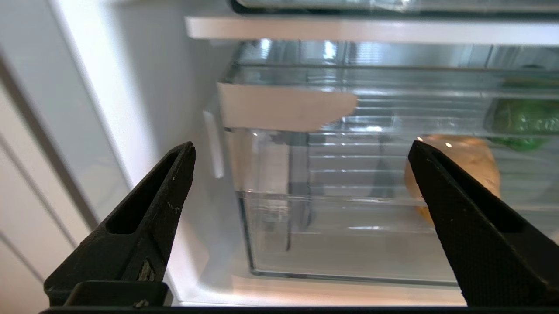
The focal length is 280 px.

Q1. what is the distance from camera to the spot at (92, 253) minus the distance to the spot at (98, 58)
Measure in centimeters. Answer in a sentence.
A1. I'd say -5.8 cm.

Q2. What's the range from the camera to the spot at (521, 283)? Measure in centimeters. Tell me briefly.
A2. Close to 6.8 cm.

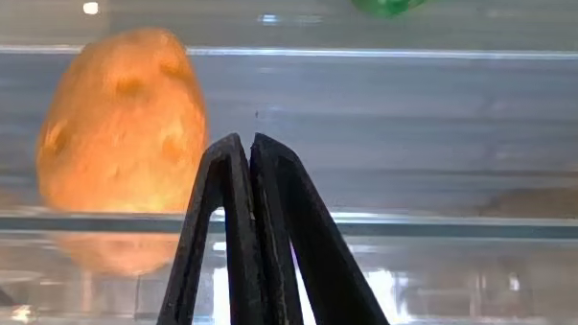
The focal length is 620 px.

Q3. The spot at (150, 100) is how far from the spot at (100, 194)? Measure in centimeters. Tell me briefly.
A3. Around 3.9 cm, point to point.

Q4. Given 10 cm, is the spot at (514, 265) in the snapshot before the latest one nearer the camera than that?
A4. yes

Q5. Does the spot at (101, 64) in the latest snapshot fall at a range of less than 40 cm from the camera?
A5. yes

